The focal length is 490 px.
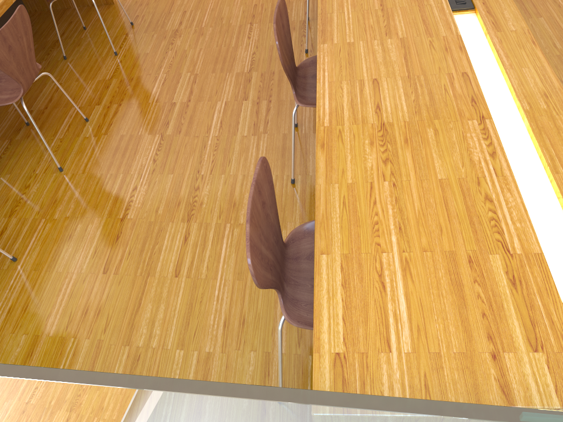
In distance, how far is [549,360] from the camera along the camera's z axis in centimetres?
94

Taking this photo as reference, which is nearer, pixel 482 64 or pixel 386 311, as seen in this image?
pixel 386 311

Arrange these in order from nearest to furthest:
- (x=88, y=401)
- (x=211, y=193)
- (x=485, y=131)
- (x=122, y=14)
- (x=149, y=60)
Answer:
1. (x=88, y=401)
2. (x=485, y=131)
3. (x=211, y=193)
4. (x=149, y=60)
5. (x=122, y=14)

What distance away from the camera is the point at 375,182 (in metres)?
1.32

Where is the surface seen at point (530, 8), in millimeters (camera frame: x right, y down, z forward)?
(1243, -1012, 2436)

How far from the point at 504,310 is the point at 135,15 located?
11.3 ft

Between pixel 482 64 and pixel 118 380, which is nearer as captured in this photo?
pixel 118 380

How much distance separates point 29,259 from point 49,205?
0.31m

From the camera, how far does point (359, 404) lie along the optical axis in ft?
2.52

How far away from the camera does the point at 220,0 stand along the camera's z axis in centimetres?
361

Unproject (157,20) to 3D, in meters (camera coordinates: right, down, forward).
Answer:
(-0.89, -1.37, 3.51)

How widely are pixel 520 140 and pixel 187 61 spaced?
2.23 metres

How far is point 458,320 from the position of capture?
1023 millimetres

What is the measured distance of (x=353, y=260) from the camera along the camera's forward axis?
45.6 inches

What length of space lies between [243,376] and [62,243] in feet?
3.49

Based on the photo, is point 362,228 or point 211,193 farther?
point 211,193

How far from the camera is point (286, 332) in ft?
5.65

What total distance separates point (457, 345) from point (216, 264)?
1157 millimetres

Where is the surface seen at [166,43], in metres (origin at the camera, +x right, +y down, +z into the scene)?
(-0.77, -1.12, 3.26)

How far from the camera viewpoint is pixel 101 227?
2.18 metres

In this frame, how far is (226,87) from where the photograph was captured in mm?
2816

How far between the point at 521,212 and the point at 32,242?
6.42 feet

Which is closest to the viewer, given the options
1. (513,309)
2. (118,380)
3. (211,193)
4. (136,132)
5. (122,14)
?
(118,380)
